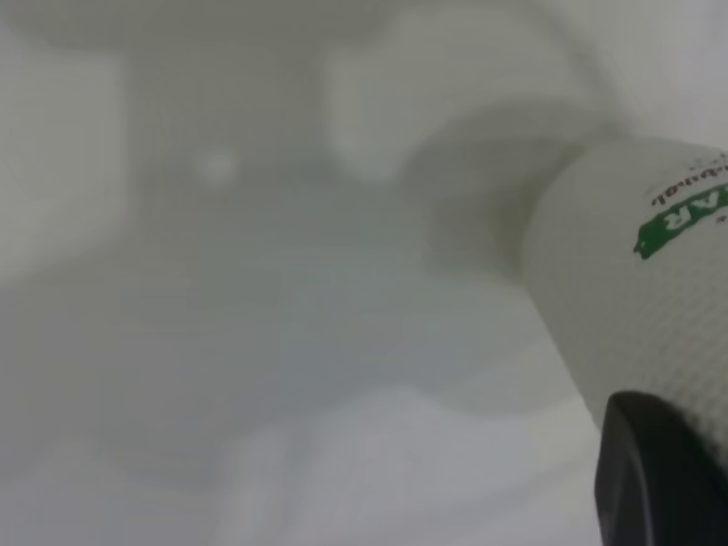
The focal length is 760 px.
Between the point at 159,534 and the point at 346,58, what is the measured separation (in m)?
0.137

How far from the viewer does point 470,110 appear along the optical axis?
200 mm

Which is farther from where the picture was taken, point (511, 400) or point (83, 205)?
point (511, 400)

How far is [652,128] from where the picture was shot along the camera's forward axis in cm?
20.4

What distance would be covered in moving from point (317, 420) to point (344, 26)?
0.105 meters

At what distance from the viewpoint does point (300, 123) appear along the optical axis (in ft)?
0.634

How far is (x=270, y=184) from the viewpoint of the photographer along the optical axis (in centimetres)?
19.5

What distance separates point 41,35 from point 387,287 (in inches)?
4.09

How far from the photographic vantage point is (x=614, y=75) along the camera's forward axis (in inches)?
7.82

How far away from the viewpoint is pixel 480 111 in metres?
0.199

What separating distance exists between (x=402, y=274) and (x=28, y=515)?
0.382 feet

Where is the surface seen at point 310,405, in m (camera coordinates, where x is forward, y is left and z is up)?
(0.212, 0.015, -0.037)

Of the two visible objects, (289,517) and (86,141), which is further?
(289,517)

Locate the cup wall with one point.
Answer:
[659,280]

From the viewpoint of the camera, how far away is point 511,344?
221mm

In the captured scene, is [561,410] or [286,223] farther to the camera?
[561,410]

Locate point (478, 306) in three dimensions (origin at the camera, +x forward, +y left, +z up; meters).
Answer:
(0.216, -0.032, -0.010)

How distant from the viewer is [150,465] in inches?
8.09
